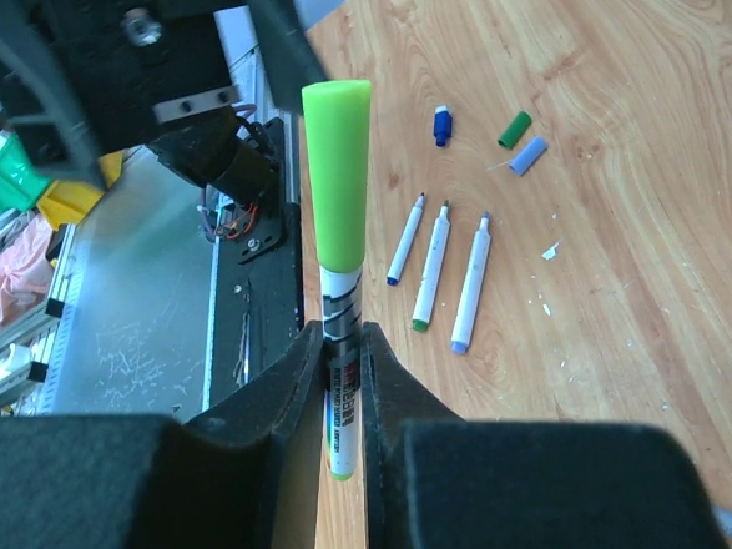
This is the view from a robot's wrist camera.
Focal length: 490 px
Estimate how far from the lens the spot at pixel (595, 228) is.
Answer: approx. 32.5 centimetres
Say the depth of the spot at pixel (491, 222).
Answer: approx. 37.6 centimetres
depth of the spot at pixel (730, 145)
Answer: approx. 29.5 centimetres
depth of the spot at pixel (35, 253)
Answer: approx. 104.2 centimetres
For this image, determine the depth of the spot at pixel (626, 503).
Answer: approx. 3.1 centimetres
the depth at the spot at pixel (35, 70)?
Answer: approx. 16.8 centimetres
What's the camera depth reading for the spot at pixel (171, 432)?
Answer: approx. 3.8 centimetres
